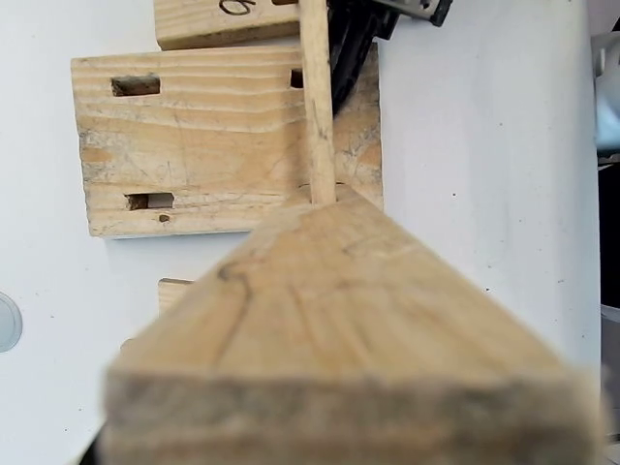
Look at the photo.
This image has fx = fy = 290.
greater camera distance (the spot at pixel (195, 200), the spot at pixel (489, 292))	the spot at pixel (489, 292)
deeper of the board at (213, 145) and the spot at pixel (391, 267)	the board at (213, 145)
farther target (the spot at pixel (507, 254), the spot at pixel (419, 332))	the spot at pixel (507, 254)
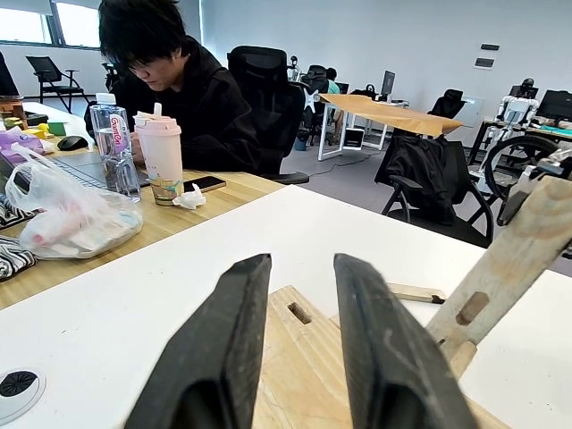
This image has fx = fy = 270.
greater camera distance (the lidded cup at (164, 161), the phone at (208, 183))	the phone
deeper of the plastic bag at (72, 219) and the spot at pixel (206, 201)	the spot at pixel (206, 201)
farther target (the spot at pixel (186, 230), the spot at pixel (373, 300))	the spot at pixel (186, 230)
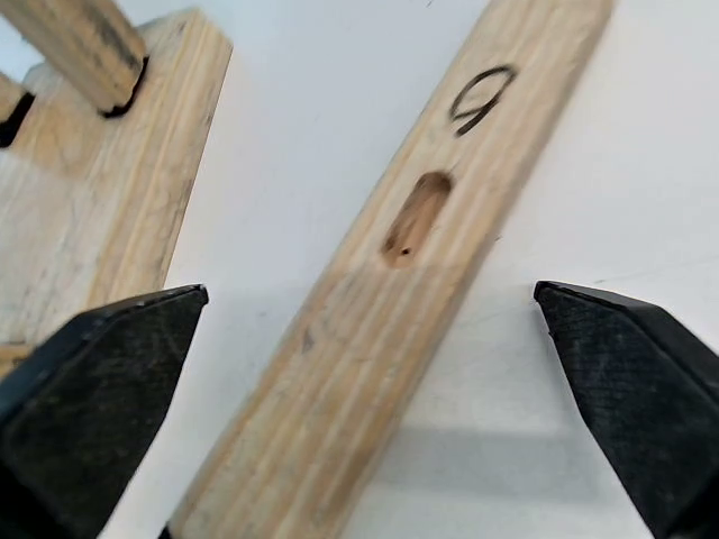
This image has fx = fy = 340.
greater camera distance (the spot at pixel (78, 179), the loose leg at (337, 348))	the spot at pixel (78, 179)
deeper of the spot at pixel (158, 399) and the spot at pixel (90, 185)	the spot at pixel (90, 185)
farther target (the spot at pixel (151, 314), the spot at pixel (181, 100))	the spot at pixel (181, 100)
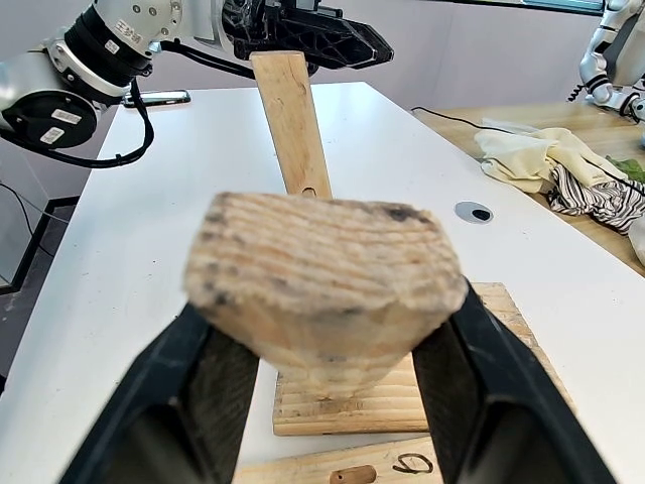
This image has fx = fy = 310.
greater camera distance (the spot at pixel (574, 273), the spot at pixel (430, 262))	the spot at pixel (574, 273)
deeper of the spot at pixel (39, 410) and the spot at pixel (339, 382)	the spot at pixel (39, 410)
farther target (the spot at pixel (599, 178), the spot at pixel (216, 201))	the spot at pixel (599, 178)
